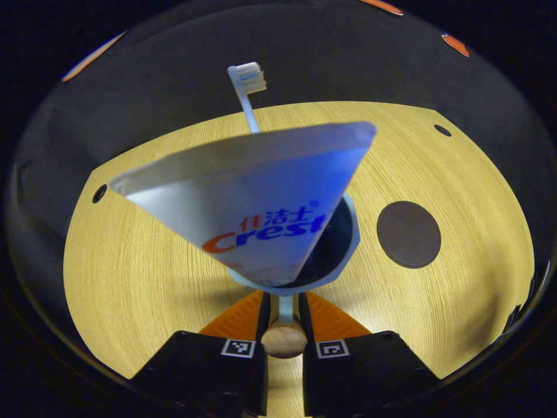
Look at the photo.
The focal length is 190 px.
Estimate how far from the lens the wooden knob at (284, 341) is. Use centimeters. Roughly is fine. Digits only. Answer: 6
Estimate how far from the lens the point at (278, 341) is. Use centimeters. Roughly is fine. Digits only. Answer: 6
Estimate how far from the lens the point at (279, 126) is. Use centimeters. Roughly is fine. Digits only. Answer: 34
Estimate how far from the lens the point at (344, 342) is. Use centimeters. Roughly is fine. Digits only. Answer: 6
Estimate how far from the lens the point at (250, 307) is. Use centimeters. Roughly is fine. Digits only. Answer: 10
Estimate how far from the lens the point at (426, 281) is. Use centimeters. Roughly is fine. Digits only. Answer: 18
